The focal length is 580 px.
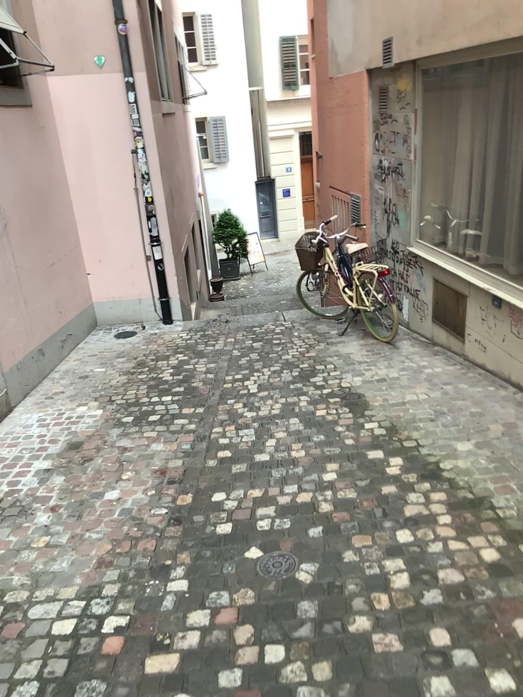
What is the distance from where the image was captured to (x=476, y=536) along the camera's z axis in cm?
254

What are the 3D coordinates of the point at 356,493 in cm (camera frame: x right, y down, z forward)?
(50, 79, 302)

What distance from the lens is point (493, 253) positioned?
14.9 feet

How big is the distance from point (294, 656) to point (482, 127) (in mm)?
4084

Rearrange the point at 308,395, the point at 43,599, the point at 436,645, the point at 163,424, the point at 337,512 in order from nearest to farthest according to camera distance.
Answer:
the point at 436,645
the point at 43,599
the point at 337,512
the point at 163,424
the point at 308,395

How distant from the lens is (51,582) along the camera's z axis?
8.40ft

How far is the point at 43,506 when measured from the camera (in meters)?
3.21

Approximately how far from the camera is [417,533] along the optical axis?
261 cm

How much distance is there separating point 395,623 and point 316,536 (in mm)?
639

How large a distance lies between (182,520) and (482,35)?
364cm

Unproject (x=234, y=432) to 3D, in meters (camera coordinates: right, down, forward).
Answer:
(-0.18, 0.63, 3.95)

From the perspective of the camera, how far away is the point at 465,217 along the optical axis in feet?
16.0

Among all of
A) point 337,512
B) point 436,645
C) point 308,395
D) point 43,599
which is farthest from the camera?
point 308,395

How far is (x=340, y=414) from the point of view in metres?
4.05

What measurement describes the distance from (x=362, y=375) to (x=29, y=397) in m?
2.84

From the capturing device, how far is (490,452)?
326cm

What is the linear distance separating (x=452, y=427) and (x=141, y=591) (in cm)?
214

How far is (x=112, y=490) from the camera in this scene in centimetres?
333

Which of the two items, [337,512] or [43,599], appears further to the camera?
[337,512]

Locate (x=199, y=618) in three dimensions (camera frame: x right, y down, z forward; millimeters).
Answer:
(-240, 1084, 2260)

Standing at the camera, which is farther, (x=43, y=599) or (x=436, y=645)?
(x=43, y=599)

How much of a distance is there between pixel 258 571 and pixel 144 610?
496 millimetres
